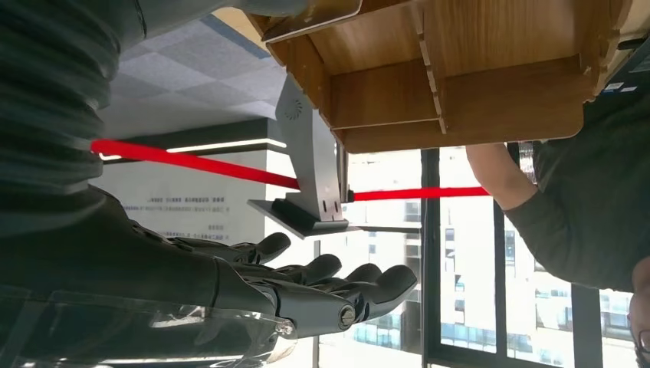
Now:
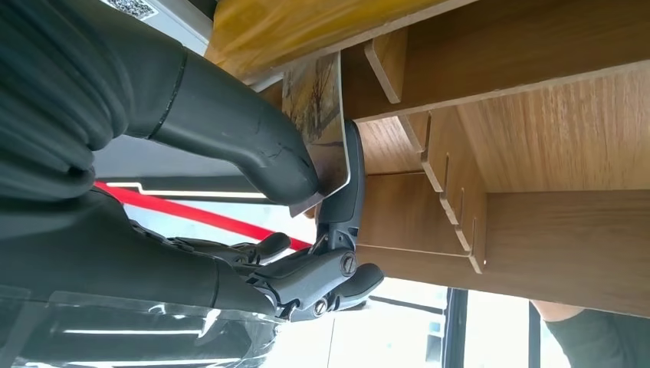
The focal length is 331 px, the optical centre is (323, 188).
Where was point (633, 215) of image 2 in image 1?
[556, 61]
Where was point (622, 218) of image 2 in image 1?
[548, 66]
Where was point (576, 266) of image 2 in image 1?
[514, 110]
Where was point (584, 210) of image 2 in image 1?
[520, 64]
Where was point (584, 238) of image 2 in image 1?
[520, 87]
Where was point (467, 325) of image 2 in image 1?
[441, 239]
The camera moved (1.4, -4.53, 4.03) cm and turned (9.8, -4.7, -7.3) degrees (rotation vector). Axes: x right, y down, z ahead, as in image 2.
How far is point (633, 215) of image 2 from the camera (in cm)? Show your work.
Match in image 1: (556, 61)
Lens distortion: small
Corrected for the turn = (556, 61) rotated by (-9.8, 4.7, 7.3) degrees = (599, 149)
Disparity in y = 149 - 215 = -66 px
Pixels from centre = 149 - 188 = -39 px
Depth = (focal length · move down - pixels from centre · move ahead) / disparity = (331 · (-4.53) - (-39) · 4.03) / (-66) = (-1499.43 - (-157.17)) / (-66) = -1342.26 / (-66) = 20.3 cm
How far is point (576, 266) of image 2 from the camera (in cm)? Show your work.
Match in image 1: (514, 110)
Lens distortion: small
Corrected for the turn = (514, 110) rotated by (-9.8, 4.7, 7.3) degrees = (553, 193)
Disparity in y = 193 - 266 = -73 px
Pixels from centre = 193 - 188 = 5 px
Depth = (focal length · move down - pixels from centre · move ahead) / disparity = (331 · (-4.53) - 5 · 4.03) / (-73) = (-1499.43 - 20.15) / (-73) = -1519.58 / (-73) = 20.8 cm
